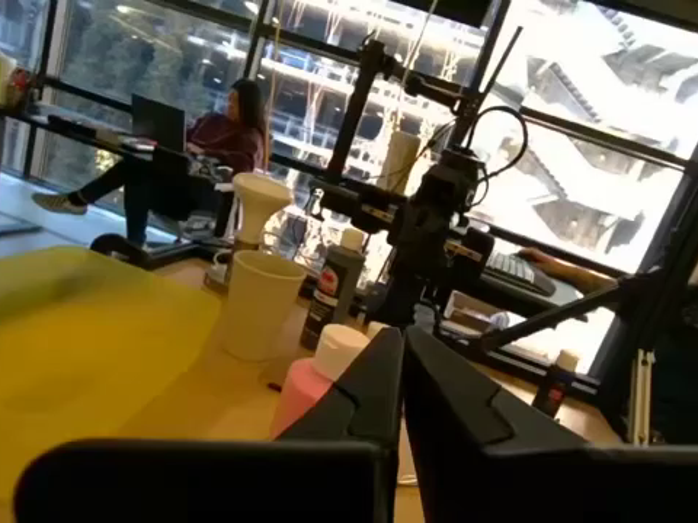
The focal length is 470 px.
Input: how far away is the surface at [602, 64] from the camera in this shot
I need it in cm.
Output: 308.9 cm
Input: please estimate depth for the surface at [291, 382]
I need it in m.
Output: 0.253 m
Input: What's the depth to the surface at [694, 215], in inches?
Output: 26.2 in
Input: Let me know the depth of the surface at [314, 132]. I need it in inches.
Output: 138.6 in
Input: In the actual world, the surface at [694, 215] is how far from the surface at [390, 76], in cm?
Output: 85.9 cm
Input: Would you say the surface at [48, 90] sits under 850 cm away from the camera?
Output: Yes
